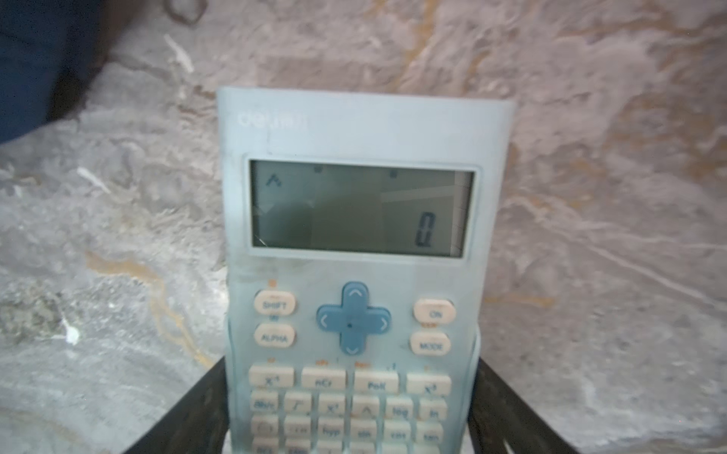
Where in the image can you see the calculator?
[353,129]

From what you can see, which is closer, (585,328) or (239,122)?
(239,122)

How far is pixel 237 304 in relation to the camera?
0.253 feet

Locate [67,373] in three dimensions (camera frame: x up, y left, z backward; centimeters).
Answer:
(-6.3, 12.4, -11.3)

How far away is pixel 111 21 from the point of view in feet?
0.272

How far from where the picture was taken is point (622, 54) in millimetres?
74

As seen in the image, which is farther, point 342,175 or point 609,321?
point 609,321

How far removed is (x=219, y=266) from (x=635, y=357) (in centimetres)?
15.5

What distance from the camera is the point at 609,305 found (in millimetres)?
89

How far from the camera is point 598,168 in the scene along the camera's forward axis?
0.081 m

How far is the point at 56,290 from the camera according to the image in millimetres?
105

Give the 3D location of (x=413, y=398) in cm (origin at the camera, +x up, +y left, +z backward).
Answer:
(-5.2, -2.1, -8.0)

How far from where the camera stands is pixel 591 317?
0.295 feet

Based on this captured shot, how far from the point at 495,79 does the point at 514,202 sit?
3.7 cm

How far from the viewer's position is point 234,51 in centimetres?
8.2

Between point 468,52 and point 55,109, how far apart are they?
141mm
